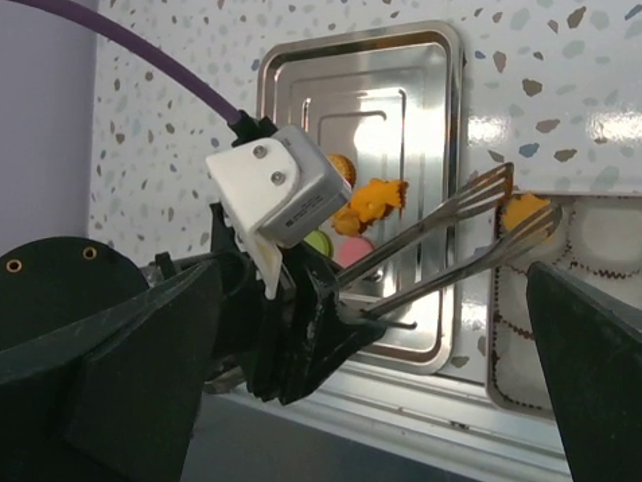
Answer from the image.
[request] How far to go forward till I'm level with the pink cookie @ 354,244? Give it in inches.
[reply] 9.8
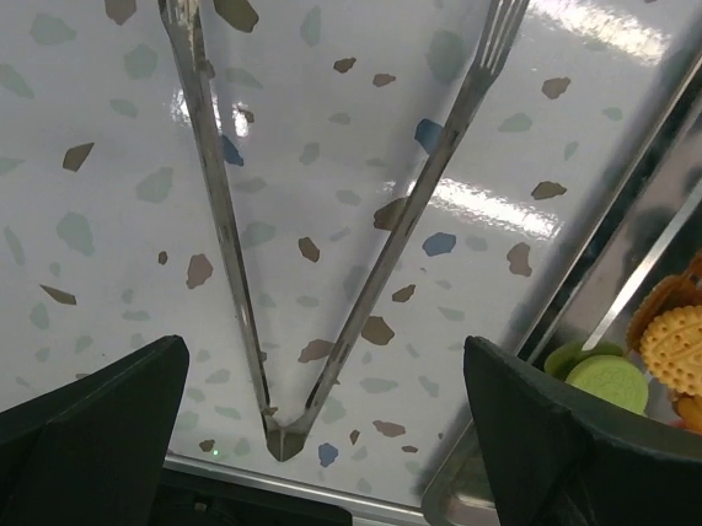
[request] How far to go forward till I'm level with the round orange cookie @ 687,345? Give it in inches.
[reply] 1.7
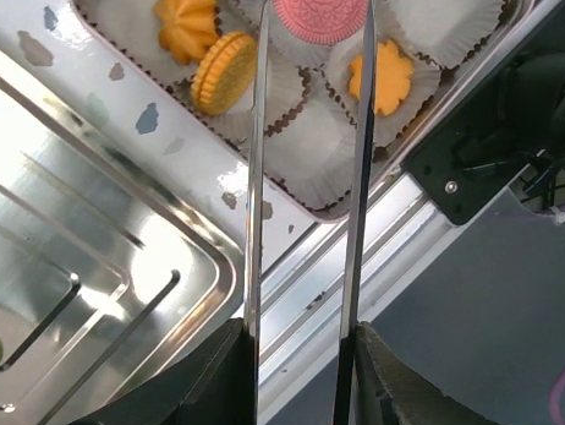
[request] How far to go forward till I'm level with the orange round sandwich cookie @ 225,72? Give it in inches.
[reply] 5.9
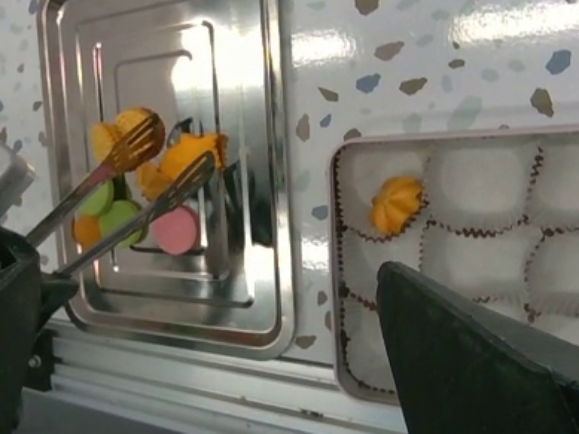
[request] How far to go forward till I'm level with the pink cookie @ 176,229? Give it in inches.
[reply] 9.2
